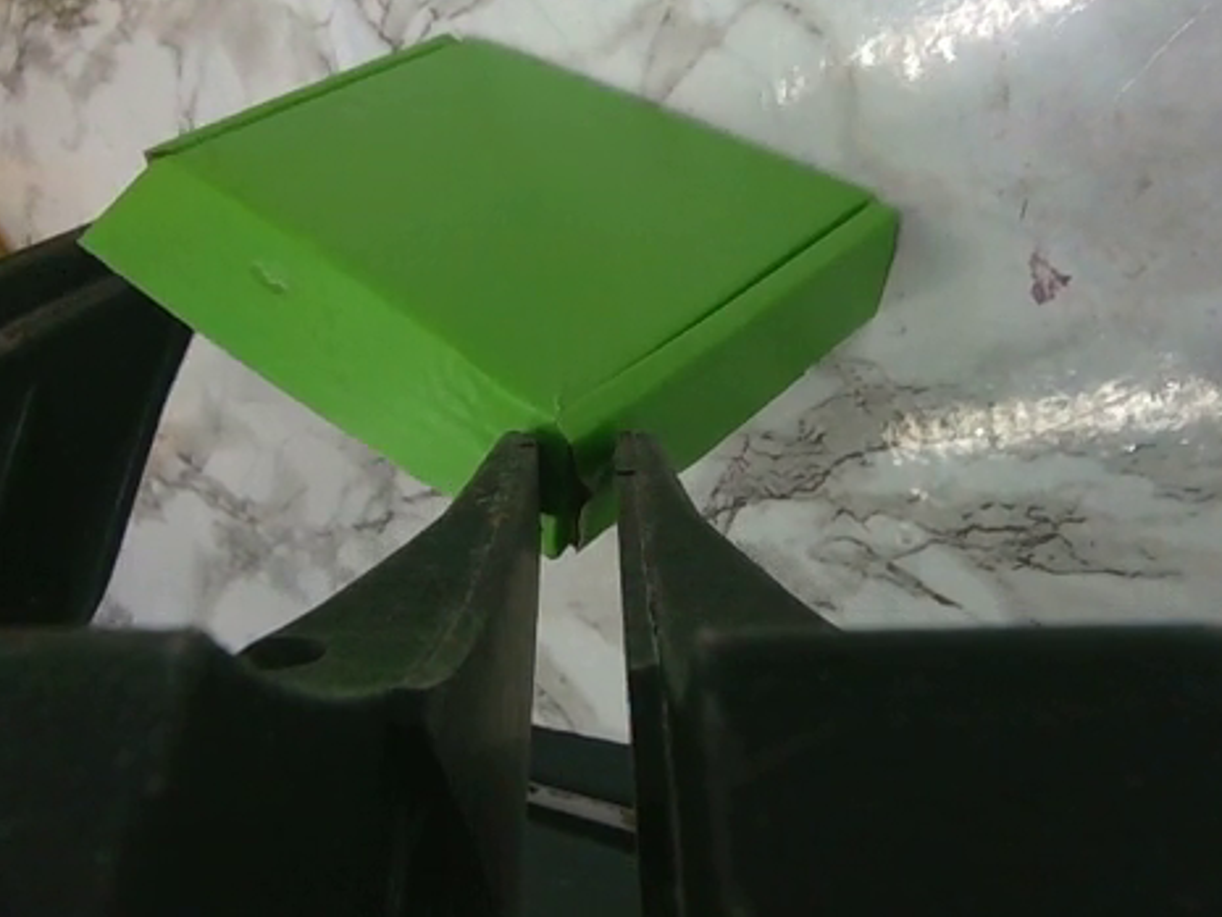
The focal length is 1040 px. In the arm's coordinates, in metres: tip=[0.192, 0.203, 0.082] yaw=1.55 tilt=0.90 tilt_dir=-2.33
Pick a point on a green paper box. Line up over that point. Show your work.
Green paper box: at (458, 240)
Where the gripper would land: (712, 402)
Offset right in the picture ≈ -0.044 m
Offset up in the picture ≈ 0.023 m
Picture right, in the arm's axes = (cos(yaw), sin(yaw)) = (cos(1.55), sin(1.55)) = (0.021, 1.000)
Picture up, in the arm's axes = (-sin(yaw), cos(yaw)) = (-1.000, 0.021)
Move = offset right * picture right + offset up * picture up = -0.044 * (0.021, 1.000) + 0.023 * (-1.000, 0.021) = (-0.024, -0.044) m
Target = tip + move = (0.192, 0.203) + (-0.024, -0.044) = (0.168, 0.159) m
Length of the move = sqrt((-0.024)^2 + (-0.044)^2) = 0.050 m
Lined up already (within 0.02 m)? 0.050 >= 0.02, so no
